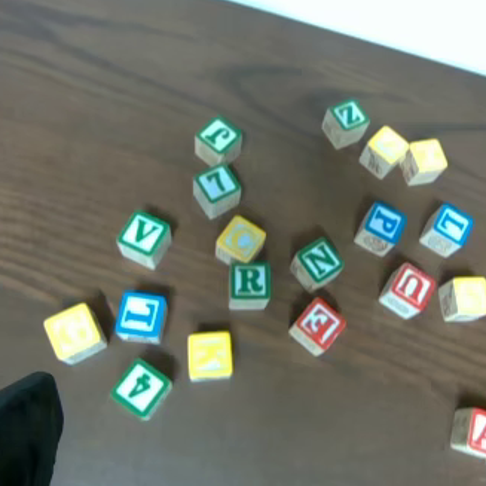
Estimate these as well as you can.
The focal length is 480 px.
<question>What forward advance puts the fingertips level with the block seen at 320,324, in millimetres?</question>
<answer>225</answer>
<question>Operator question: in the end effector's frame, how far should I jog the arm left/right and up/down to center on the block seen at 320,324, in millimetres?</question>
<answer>right: 21 and down: 151</answer>
